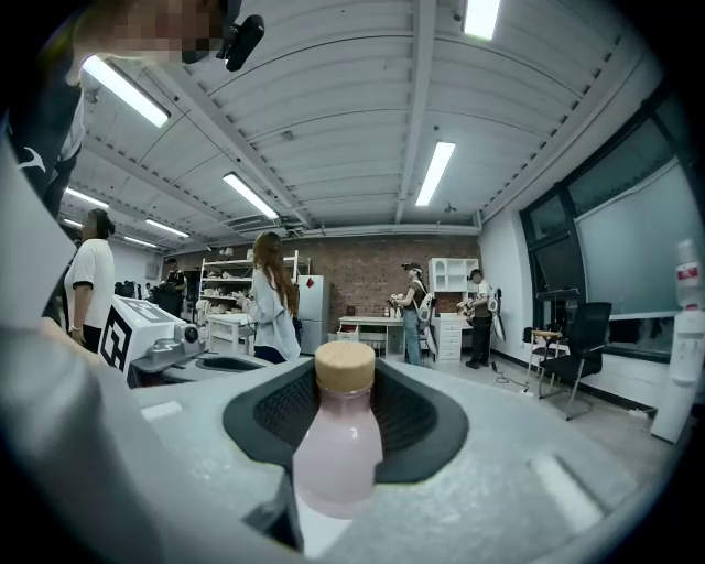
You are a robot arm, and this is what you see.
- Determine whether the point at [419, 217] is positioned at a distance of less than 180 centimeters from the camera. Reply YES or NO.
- NO
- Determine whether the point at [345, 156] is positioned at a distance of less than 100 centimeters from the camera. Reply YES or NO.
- NO
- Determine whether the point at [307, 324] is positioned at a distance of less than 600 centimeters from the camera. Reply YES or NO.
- YES
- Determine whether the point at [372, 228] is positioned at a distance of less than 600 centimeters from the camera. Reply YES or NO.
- YES
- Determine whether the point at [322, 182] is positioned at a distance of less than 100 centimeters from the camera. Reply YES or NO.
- NO
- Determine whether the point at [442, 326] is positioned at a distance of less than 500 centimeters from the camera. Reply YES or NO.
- YES
